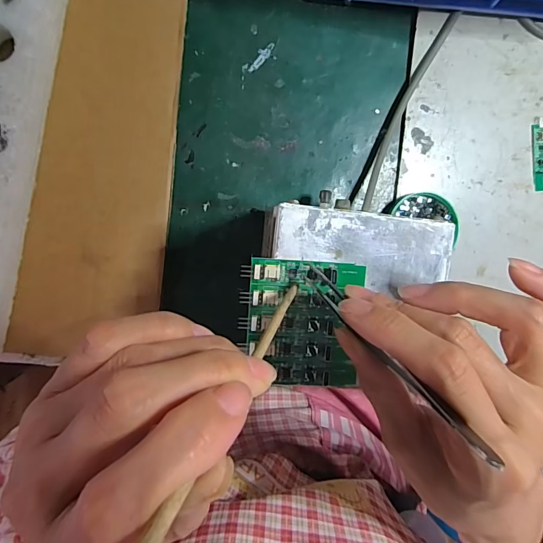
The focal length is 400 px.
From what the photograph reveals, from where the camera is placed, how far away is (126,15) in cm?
31.8

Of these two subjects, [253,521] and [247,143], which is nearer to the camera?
[253,521]

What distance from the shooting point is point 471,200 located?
36.9 cm

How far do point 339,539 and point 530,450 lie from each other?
14.9 centimetres

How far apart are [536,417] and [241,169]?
282 millimetres

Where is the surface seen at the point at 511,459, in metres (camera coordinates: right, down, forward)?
(0.082, 0.064, 0.139)

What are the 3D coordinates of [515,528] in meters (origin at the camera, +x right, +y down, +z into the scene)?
(0.114, 0.119, 0.191)

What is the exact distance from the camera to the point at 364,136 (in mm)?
357

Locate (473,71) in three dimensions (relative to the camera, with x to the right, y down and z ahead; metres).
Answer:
(0.185, -0.184, 0.349)

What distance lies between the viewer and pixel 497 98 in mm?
356

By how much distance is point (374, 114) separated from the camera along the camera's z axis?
356mm

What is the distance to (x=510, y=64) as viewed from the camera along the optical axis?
1.153 feet

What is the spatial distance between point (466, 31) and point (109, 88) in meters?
0.320

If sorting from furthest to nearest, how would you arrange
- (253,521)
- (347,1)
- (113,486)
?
(347,1) > (253,521) > (113,486)

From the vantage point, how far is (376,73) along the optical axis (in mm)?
352

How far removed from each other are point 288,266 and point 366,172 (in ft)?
0.603

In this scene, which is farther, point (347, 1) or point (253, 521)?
point (347, 1)

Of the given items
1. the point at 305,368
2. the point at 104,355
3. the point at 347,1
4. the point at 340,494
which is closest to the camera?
the point at 104,355

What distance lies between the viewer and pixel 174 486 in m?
0.100

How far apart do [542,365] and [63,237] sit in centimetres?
34.1

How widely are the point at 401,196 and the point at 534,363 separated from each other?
23.4 centimetres

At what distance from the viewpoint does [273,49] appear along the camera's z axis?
34.3 cm

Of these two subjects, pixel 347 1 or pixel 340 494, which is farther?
pixel 347 1
